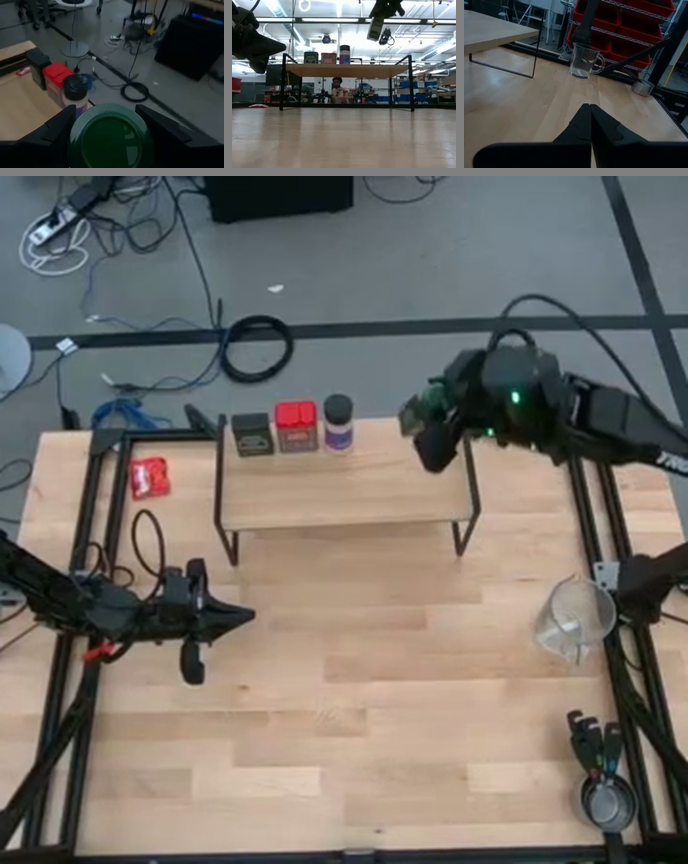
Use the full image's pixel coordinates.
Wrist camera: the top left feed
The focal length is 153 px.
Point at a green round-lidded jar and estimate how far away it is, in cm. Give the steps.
Position in the image: (110, 137)
Endpoints: (70, 135), (150, 135)
Size in pixels = 150 - 70 = 80 px
Real size ≈ 4.2 cm
Depth = focal length * real size / size in pixels = 153 * 4.2 / 80 = 8.0 cm
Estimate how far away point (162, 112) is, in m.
1.503
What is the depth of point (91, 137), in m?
0.076
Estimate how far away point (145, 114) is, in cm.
8.7
